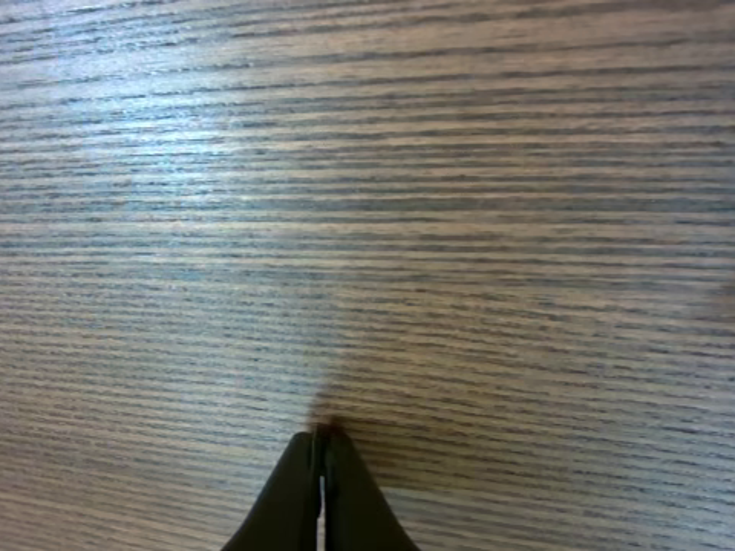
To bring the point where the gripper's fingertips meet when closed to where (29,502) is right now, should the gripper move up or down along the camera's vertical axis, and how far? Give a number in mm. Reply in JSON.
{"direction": "down", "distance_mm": 23}

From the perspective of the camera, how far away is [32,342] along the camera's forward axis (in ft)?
0.336

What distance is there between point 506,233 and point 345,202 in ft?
0.086

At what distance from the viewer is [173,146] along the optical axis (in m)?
0.084

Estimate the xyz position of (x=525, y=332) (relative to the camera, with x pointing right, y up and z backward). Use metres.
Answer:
(0.026, -0.009, -0.084)

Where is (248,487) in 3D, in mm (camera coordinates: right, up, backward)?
(-25, -45, -104)

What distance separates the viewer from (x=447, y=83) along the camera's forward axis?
0.075 m

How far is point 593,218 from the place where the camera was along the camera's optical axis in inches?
3.06

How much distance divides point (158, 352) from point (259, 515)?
0.158 ft

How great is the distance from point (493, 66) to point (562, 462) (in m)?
0.067

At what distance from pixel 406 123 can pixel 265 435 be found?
2.59 inches

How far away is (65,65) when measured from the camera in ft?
0.272

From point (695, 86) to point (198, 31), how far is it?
7.3 centimetres

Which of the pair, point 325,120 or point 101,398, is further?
point 101,398

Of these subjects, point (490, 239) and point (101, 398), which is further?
point (101, 398)

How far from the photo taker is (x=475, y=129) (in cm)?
7.6

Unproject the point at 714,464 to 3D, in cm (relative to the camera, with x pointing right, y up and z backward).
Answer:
(5.6, -3.1, -8.6)

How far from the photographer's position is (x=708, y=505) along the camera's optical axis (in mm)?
88

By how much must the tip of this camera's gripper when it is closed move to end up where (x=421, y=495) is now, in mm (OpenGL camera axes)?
(19, -8, -2)

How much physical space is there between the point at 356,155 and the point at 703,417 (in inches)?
2.75

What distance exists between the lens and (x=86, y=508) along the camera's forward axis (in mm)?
114

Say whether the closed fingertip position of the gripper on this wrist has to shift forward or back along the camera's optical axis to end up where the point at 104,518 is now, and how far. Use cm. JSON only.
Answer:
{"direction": "forward", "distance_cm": 1.9}

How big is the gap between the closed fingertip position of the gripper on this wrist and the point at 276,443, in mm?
11

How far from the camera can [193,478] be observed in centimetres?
10.6

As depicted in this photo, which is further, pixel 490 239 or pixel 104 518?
pixel 104 518
